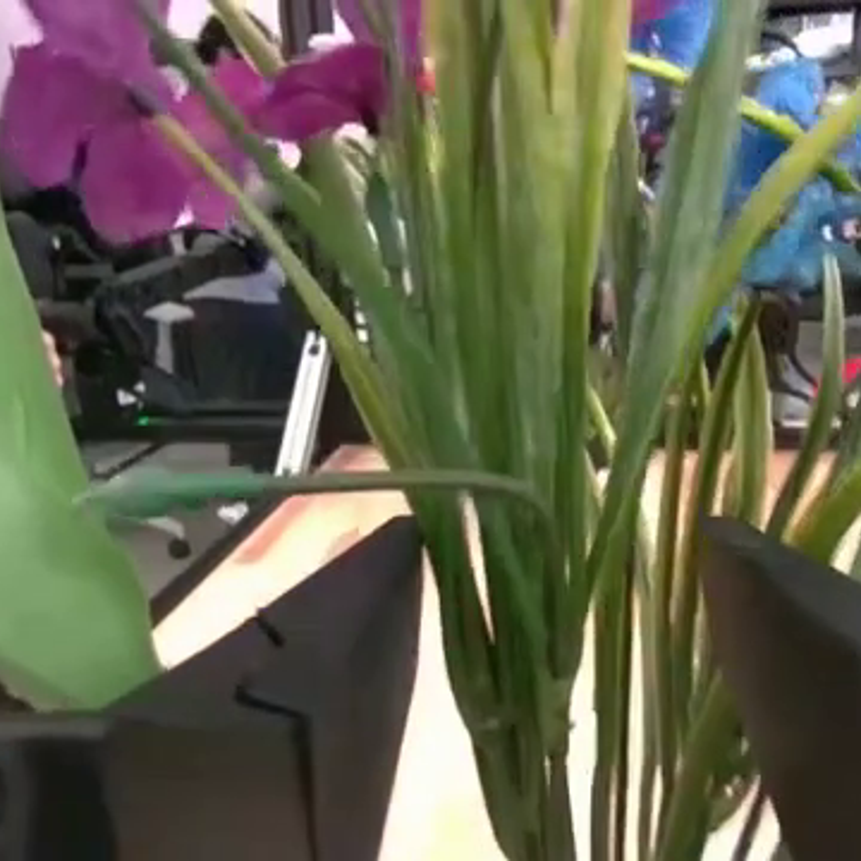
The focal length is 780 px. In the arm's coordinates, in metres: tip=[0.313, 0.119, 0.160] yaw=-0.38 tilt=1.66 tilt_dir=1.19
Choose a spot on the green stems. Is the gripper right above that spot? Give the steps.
Green stems: pixel (548, 551)
Spot straight below the gripper: (582, 555)
Offset right in the picture ≈ -0.004 m
Offset up in the picture ≈ 0.000 m
Picture right, in the arm's axes = (cos(yaw), sin(yaw)) = (cos(-0.38), sin(-0.38)) = (0.929, -0.371)
Picture up, in the arm's axes = (-sin(yaw), cos(yaw)) = (0.371, 0.929)
Move = offset right × picture right + offset up × picture up = -0.004 × (0.929, -0.371) + 0.000 × (0.371, 0.929) = (-0.004, 0.001) m
New position = tip + move = (0.313, 0.119) + (-0.004, 0.001) = (0.309, 0.120) m
Distance to move = √((-0.004)² + 0.001²) = 0.004 m
Lined up (within 0.02 m)? 0.004 < 0.02, so yes
